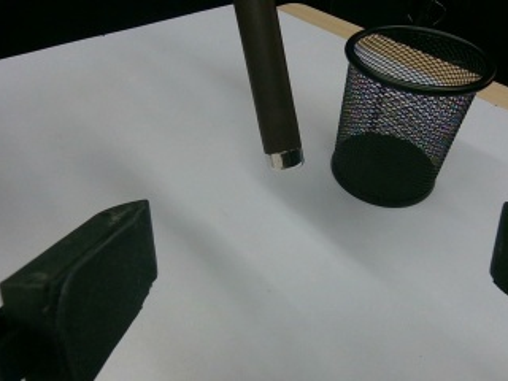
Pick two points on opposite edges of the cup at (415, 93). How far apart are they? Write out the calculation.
Actual size ≈ 12.3 cm
Opposite edges: (402, 205), (423, 30)
Apparent size = √((423 - 402)² + (205 - 30)²) = 176 px
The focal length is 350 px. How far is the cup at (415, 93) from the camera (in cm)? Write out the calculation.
Distance = focal length × actual size / apparent size = 350 × 12.3 / 176 = 24.5 cm
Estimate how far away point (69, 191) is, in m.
0.25
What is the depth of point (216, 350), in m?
0.18
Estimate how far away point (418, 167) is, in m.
0.23
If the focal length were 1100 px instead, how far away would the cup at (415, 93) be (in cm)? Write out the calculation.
Distance = focal length × actual size / apparent size = 1100 × 12.3 / 176 = 76.9 cm
